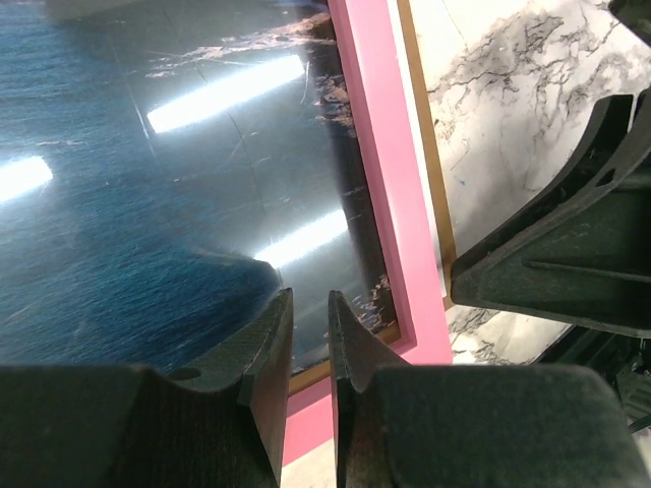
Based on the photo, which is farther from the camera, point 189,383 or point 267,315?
point 267,315

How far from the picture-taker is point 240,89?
15.8 cm

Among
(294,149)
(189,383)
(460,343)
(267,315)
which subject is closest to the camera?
(189,383)

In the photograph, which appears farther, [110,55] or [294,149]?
[294,149]

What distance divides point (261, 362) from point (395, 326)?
0.425 ft

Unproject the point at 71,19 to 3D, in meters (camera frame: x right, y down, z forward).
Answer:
(-0.085, -0.075, 0.130)

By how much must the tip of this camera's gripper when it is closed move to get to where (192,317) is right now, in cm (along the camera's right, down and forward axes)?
(-4.8, 0.9, 1.0)

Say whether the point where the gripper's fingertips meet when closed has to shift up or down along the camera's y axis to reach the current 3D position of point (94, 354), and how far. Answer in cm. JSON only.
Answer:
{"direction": "down", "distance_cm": 2.0}

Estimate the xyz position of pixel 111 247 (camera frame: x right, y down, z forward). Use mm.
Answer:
(-78, -1, 143)

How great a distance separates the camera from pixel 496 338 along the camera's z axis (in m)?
0.260

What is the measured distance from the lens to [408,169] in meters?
0.174

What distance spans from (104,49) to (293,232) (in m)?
0.096

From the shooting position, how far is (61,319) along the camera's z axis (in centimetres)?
13.8

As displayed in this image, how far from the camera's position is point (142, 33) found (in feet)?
0.459

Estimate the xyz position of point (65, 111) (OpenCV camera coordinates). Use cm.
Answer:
(-8.8, -4.6, 13.2)

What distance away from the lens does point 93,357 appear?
0.472 ft

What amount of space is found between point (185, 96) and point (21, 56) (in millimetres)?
50

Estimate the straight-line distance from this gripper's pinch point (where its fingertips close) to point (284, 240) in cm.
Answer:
3.6

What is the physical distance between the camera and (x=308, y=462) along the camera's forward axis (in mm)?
200

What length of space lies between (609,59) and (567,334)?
204mm

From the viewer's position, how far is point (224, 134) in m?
0.157

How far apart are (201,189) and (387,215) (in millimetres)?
79

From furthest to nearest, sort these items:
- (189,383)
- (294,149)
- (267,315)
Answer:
1. (294,149)
2. (267,315)
3. (189,383)

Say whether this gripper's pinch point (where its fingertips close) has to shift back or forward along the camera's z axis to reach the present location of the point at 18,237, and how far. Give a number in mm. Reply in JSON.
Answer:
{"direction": "back", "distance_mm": 20}

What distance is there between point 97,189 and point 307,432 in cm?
12.8

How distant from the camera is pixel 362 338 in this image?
0.097 metres

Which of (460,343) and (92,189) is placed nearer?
(92,189)
